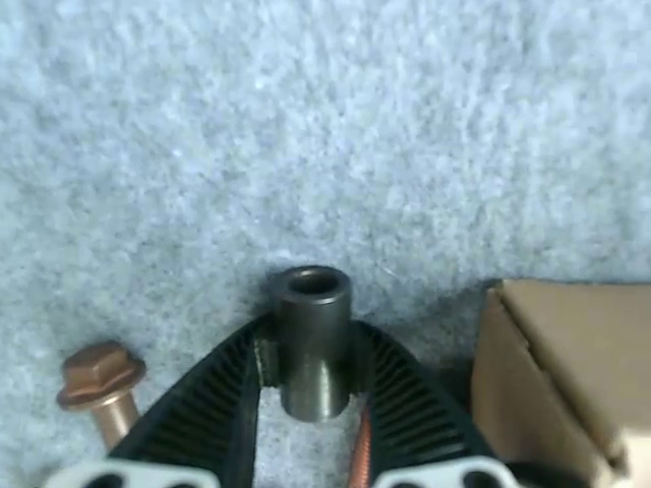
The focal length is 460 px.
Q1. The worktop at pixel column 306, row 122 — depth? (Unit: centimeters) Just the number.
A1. 9.9

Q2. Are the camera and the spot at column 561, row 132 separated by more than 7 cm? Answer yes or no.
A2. Yes

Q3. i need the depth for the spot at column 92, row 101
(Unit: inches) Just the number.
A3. 3.8

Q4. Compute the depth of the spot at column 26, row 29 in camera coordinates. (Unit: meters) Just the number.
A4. 0.091

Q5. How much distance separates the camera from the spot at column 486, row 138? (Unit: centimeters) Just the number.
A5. 10.1

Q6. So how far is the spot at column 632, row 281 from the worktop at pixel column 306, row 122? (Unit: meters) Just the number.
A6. 0.090

